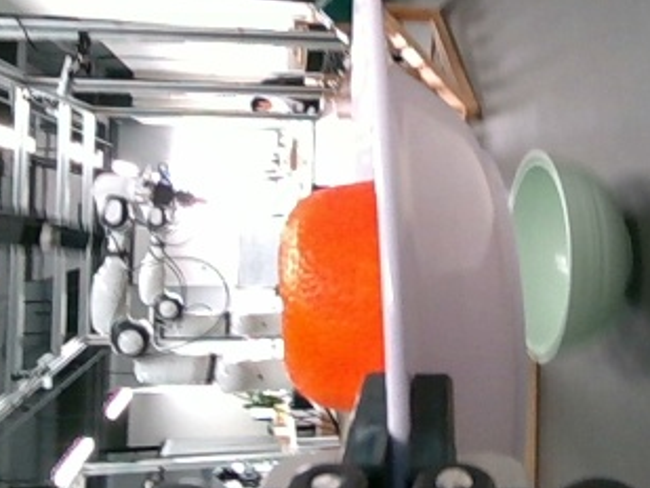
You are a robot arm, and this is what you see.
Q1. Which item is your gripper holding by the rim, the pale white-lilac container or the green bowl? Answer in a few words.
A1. The pale white-lilac container

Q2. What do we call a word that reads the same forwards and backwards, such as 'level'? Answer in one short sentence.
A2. Such a word is called a palindrome.

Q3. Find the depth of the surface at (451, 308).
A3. 0.164 meters

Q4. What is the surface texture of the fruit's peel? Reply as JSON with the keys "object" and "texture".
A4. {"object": "fruit", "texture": "slightly bumpy and dimpled"}

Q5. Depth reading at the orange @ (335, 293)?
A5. 0.200 meters

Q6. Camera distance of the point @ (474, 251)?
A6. 0.171 meters

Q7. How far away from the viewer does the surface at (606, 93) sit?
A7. 0.551 meters

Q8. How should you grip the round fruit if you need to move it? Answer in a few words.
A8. Gently, around its sides, without squeezing

